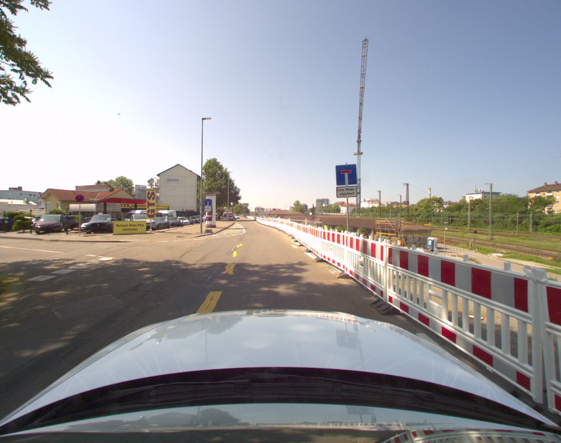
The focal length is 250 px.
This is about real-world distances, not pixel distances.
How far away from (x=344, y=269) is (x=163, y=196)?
2725 inches

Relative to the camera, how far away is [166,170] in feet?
218

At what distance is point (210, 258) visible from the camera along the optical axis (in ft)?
29.6

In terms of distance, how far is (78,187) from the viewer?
5744 cm

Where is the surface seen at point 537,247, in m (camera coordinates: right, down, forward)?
(54.08, 5.40, 57.73)

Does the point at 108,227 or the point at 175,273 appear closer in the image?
the point at 175,273

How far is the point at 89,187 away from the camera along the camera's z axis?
56.2 meters

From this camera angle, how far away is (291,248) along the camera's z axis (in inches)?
452

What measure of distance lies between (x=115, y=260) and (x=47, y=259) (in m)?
2.79

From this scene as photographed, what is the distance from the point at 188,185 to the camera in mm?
67479

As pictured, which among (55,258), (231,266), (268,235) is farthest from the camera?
(268,235)

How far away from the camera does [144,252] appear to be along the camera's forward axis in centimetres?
1043

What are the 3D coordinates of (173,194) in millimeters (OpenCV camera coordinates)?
(-29297, -7211, 66875)

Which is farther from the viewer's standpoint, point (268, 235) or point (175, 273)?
point (268, 235)

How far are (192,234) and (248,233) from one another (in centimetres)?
474

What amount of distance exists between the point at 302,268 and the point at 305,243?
14.4 ft

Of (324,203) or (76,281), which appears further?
(324,203)

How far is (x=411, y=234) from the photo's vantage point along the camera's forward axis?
162 feet

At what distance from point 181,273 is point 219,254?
128 inches

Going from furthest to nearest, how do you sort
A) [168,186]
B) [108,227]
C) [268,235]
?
[168,186] → [108,227] → [268,235]

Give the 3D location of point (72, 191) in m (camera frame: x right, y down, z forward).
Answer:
(-43.32, -6.16, 49.55)

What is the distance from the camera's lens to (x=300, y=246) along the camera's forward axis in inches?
480

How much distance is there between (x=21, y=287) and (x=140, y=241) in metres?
12.0
